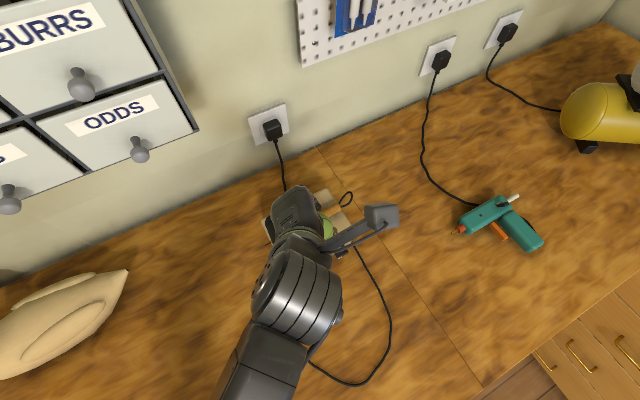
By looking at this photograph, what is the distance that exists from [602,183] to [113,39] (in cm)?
95.7

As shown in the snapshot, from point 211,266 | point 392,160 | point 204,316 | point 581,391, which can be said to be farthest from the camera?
point 581,391

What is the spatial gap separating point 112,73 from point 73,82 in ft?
0.13

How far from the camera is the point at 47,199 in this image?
502 mm

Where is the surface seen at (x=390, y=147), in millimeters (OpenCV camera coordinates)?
(181, -135, 750)

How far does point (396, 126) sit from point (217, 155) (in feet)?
1.52

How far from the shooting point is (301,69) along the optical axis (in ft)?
1.81

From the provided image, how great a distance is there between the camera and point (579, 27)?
98.8 centimetres

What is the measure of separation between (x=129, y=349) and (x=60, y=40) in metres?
0.53

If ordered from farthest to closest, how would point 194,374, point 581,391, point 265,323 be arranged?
point 581,391
point 194,374
point 265,323

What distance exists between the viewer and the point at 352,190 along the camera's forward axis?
0.69m

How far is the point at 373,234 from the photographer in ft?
0.83

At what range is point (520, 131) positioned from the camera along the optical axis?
0.77m

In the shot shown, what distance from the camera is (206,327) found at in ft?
1.81

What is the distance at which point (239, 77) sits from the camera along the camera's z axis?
1.645ft

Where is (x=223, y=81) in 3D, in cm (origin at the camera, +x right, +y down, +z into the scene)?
(-16.3, -20.0, 49.2)

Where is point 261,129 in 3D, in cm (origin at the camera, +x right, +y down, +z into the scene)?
(-12.2, -14.7, 61.0)

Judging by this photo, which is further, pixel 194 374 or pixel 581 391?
pixel 581 391

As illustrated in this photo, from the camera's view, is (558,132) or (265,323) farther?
(558,132)

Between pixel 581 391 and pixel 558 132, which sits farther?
pixel 581 391

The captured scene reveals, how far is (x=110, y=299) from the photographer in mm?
529

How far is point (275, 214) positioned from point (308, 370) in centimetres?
31.3

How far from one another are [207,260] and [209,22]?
1.426 ft
